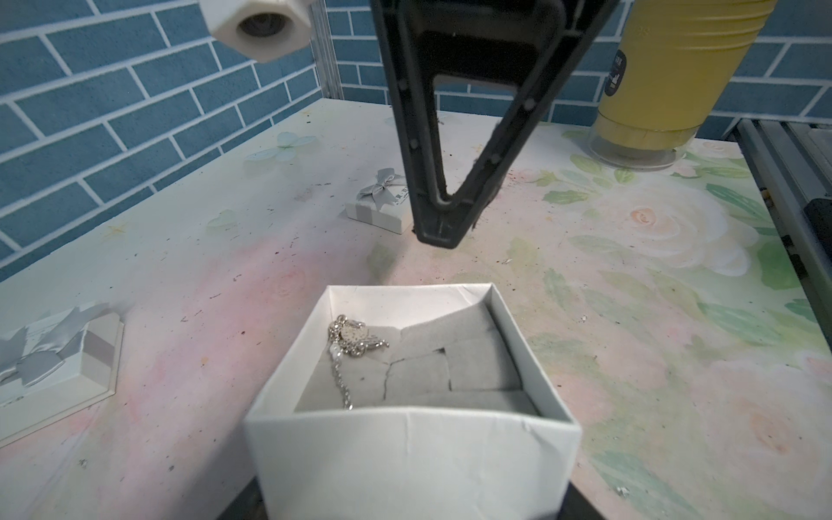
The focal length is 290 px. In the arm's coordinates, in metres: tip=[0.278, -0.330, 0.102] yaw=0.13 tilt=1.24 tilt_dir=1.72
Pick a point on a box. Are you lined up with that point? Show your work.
Box: pixel (379, 206)
Where the gripper would land, going straight down: (417, 499)
Offset right in the image ~ -0.033 m
Offset up in the image ~ 0.235 m
Image right, in the arm's axes = (cos(yaw), sin(yaw)) = (cos(0.13), sin(0.13)) = (0.992, 0.130)
Image up, in the arm's axes = (-sin(yaw), cos(yaw)) = (-0.130, 0.992)
Move = offset right * image right + offset up * image up = -0.033 * (0.992, 0.130) + 0.235 * (-0.130, 0.992) = (-0.063, 0.229) m
Goal = tip + move = (0.278, -0.330) + (-0.063, 0.229) = (0.215, -0.101) m
Length of the move = sqrt((-0.063)**2 + 0.229**2) = 0.238 m
Lined up (within 0.02 m)? 0.238 >= 0.02, so no
